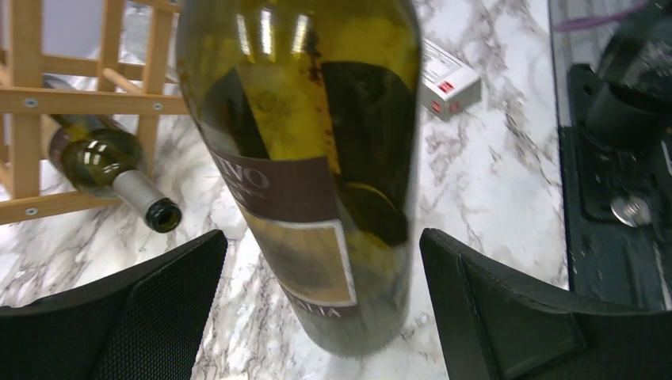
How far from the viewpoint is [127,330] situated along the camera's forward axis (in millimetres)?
80

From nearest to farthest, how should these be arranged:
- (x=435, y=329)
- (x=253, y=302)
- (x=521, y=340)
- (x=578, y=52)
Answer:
(x=521, y=340) < (x=435, y=329) < (x=253, y=302) < (x=578, y=52)

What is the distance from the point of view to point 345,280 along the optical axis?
0.135 m

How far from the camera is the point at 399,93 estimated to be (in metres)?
0.093

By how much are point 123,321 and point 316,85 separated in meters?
0.071

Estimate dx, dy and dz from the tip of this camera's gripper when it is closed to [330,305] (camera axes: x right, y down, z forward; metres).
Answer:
(0.003, 0.030, 0.001)

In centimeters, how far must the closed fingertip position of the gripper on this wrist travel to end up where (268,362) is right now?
19.8

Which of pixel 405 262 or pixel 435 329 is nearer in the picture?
pixel 405 262

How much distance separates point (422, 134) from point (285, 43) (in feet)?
1.073

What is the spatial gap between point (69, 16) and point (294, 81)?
28.59 inches

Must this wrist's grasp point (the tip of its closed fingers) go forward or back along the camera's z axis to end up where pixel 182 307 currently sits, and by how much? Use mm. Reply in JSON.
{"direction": "back", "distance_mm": 41}

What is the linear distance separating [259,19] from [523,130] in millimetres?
361

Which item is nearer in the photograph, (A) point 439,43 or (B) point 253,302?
(B) point 253,302

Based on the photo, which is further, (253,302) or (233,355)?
(253,302)

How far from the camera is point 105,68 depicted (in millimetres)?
404

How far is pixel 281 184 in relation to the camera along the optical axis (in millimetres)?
98

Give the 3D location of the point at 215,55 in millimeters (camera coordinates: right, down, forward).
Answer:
(-30, -33, 82)

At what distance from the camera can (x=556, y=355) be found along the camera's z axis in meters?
0.060

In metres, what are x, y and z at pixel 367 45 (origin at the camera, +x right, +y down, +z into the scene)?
(0.007, -0.036, 0.083)

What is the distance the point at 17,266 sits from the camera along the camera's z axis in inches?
15.54

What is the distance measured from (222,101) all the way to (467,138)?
335 mm

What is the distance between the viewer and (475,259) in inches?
4.17

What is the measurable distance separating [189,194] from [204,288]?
30.6 centimetres

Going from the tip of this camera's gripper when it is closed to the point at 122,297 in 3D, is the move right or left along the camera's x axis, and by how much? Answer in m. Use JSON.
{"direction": "left", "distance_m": 0.043}

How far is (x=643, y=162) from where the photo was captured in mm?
317

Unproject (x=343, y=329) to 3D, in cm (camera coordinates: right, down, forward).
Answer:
(0.2, 6.7, 16.9)

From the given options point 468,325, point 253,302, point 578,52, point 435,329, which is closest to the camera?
point 468,325
